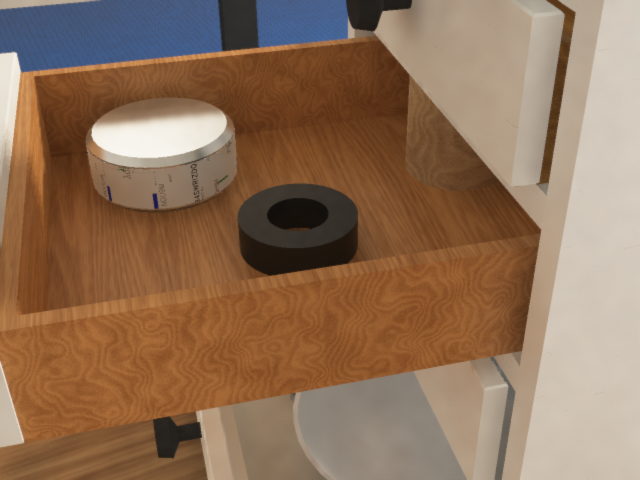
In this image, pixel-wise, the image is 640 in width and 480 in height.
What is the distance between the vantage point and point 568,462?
39.5cm

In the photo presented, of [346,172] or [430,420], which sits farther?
[430,420]

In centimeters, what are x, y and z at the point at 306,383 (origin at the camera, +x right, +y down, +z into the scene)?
(-0.6, 6.1, 36.2)

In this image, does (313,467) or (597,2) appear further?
(313,467)

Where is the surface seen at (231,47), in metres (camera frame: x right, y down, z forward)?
(-0.227, -0.494, 2.185)

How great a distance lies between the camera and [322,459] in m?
0.526

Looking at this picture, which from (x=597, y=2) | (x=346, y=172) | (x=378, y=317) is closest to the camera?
(x=597, y=2)

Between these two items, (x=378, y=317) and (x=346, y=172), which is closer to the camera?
(x=378, y=317)

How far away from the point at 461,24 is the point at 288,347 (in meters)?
0.151

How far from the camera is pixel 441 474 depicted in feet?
1.766

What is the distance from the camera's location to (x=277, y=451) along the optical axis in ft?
1.840

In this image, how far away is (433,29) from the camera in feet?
1.261

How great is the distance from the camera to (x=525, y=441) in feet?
1.247

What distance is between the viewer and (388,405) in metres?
0.589

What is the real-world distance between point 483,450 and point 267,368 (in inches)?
5.01

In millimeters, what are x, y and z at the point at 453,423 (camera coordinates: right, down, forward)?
(69, 95, 439)

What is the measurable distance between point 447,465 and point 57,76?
341mm

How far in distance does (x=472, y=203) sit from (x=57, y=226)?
0.232m

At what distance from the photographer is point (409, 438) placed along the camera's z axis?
1.849 feet

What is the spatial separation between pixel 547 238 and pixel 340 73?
25.7 centimetres

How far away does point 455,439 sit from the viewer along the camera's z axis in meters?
0.440

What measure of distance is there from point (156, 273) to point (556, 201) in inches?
8.16

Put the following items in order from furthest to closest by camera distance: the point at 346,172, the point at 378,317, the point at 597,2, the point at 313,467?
the point at 313,467 > the point at 346,172 > the point at 378,317 > the point at 597,2
